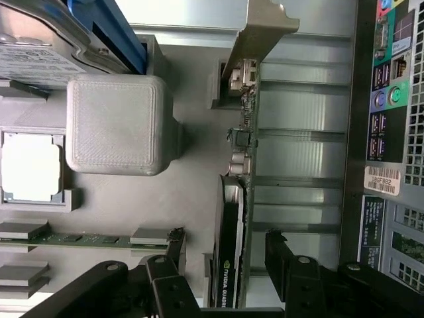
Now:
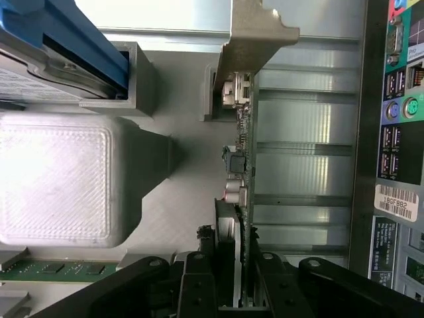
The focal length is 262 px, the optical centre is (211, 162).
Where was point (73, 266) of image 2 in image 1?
[90, 237]
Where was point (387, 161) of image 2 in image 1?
[375, 145]
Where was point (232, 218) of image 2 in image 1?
[236, 186]
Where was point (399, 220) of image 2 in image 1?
[385, 196]
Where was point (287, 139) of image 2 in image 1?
[286, 126]
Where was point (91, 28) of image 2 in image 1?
[123, 21]
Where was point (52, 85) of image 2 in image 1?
[85, 68]
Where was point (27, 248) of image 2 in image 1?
[48, 223]
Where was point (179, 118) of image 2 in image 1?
[188, 105]
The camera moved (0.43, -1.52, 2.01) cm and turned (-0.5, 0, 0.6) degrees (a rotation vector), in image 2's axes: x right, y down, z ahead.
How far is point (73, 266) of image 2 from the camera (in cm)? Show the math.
Same point in image 1: (90, 237)
Lens distortion: small
With the camera's turn undone = (90, 237) rotated by (0.5, 0, -0.6) degrees = (91, 236)
Shift in y = 236 - 266 = -30 px
Pixels from centre = 236 - 162 = 74 px
Depth = (focal length * move down - pixels from centre * move ahead) / shift = (262 * (-1.52) - 74 * 2.01) / (-30) = (-398.24 - 148.74) / (-30) = -546.98 / (-30) = 18.2 cm
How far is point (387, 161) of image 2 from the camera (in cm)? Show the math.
Same point in image 1: (375, 145)
Lens distortion: small
With the camera's turn undone = (375, 145) rotated by (0.5, 0, -0.6) degrees = (375, 141)
Shift in y = 141 - 161 = -20 px
Pixels from centre = 141 - 162 = -21 px
Depth = (focal length * move down - pixels from centre * move ahead) / shift = (262 * (-1.52) - (-21) * 2.01) / (-20) = (-398.24 - (-42.21)) / (-20) = -356.03 / (-20) = 17.8 cm
